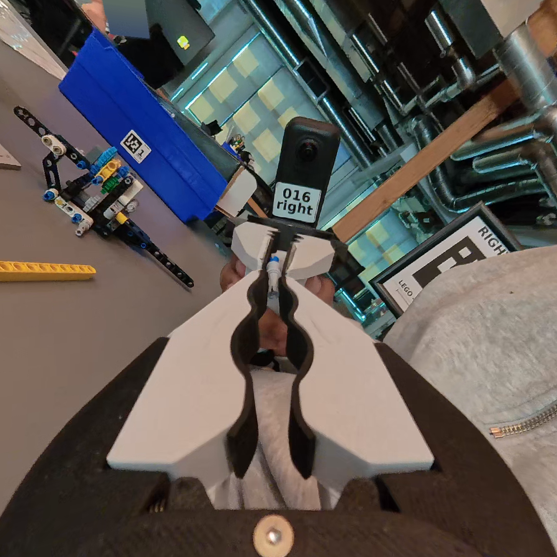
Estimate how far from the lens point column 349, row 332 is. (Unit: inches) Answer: ~3.8 in
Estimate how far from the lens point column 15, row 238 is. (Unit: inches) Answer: ~8.4 in
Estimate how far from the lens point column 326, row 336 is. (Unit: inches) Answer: ~3.8 in
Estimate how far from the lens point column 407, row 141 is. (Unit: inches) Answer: ~180.4 in
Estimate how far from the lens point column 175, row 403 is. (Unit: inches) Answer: ~2.9 in
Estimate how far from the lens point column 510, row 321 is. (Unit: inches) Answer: ~10.1 in
